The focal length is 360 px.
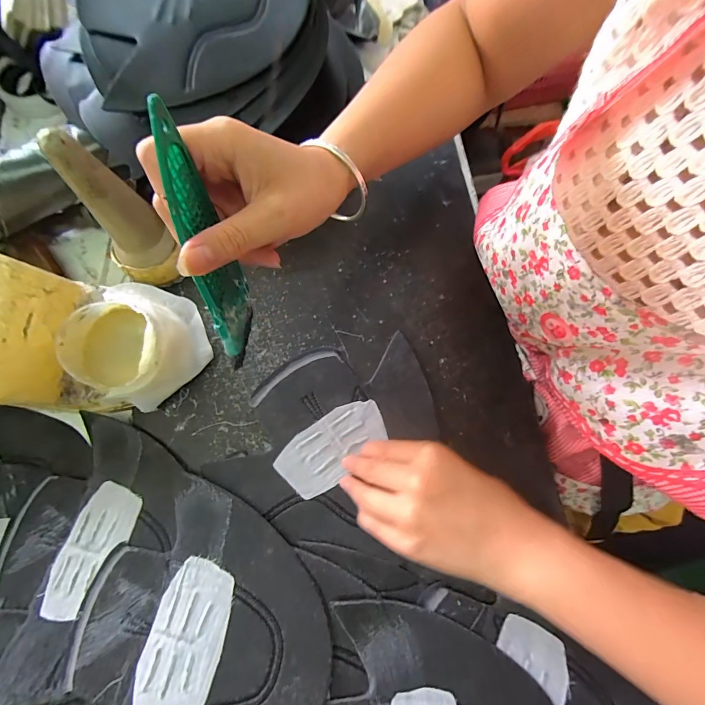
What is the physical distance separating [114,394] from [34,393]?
5.6 cm

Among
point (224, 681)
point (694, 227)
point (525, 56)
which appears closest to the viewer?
point (694, 227)

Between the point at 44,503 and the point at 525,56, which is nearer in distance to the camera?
the point at 525,56

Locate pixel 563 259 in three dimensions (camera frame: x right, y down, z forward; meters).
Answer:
(0.092, -0.041, 0.160)

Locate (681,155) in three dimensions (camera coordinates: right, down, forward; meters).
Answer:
(0.145, -0.087, 0.160)

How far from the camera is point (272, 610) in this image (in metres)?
0.253

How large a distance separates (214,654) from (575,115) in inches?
16.04

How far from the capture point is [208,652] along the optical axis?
0.242m

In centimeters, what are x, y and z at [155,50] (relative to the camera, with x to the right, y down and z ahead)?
(-15.4, -23.6, 28.5)

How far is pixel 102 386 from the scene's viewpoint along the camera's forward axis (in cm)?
28.0

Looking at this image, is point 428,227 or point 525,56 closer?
point 525,56

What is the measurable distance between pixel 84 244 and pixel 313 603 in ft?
1.349

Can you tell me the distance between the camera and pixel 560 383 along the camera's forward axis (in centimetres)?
21.4

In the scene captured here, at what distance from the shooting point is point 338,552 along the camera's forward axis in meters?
0.273

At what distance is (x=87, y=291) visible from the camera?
0.982 feet

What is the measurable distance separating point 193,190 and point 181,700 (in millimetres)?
310

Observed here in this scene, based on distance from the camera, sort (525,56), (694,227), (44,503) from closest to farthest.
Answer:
(694,227)
(525,56)
(44,503)

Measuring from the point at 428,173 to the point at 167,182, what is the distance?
29.3 centimetres

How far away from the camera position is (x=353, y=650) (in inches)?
9.87

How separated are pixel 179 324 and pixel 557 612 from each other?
0.321 m

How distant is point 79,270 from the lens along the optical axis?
1.241 ft

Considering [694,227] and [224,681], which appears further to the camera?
[224,681]

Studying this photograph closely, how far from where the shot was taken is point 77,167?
0.245 meters
